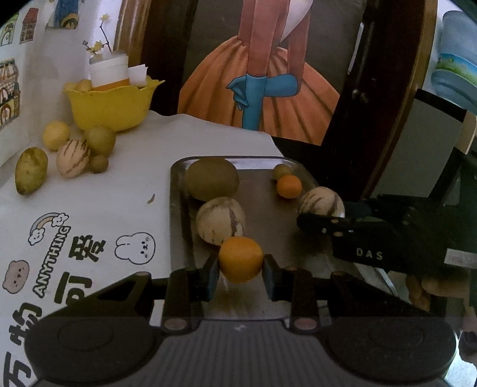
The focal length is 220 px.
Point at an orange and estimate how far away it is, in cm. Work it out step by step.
Position in the image: (241, 255)
Edges: (240, 236), (240, 282)
Size in pixels = 282 - 236 = 46 px
True size: about 3.2 cm
Distance = focal length * true size / size in pixels = 220 * 3.2 / 46 = 15.3 cm
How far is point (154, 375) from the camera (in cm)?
3.8
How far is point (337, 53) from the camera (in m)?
0.623
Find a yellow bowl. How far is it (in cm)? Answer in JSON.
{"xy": [121, 108], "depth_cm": 32.4}
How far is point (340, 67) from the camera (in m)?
0.659
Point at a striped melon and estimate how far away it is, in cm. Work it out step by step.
Position in the image: (221, 218)
Edges: (197, 230), (242, 210)
Size in pixels = sqrt((242 - 197)^2 + (230 - 210)^2) = 49 px
True size: about 4.5 cm
Distance = focal length * true size / size in pixels = 220 * 4.5 / 49 = 20.2 cm
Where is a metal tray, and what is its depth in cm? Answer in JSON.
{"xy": [270, 215], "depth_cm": 26.4}
